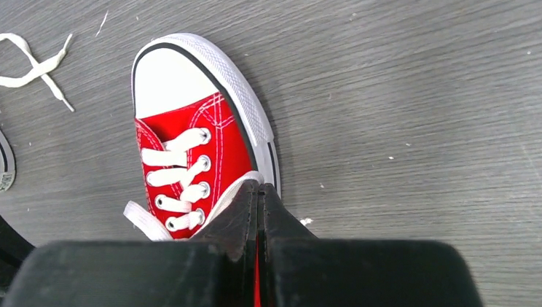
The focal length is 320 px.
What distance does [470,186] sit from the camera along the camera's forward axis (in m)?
0.168

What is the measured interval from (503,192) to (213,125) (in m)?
0.159

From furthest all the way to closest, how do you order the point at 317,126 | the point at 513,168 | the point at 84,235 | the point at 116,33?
the point at 84,235
the point at 116,33
the point at 317,126
the point at 513,168

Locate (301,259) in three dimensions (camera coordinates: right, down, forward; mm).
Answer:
(3, 11, 33)

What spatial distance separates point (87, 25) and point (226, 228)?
280 millimetres

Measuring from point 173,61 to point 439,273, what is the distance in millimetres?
186

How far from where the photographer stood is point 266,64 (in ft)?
0.692

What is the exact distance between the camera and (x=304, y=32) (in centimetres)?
19.9

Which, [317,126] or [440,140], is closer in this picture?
[440,140]

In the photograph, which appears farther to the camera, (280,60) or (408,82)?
(280,60)

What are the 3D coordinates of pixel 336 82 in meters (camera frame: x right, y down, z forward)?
(0.040, -0.044, 0.193)

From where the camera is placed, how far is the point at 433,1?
170 millimetres

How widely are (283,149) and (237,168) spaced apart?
0.040 m

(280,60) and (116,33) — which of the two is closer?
(280,60)

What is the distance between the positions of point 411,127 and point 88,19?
28.4 cm

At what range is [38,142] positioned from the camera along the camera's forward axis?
12.63 inches

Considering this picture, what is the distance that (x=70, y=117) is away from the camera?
11.70 inches

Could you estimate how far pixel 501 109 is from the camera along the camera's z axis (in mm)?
160

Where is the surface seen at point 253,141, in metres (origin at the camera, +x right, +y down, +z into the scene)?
(-0.011, -0.007, 0.187)

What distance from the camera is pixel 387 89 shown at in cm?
18.2

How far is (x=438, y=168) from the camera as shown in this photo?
17.4cm

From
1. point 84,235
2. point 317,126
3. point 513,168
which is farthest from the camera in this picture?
point 84,235
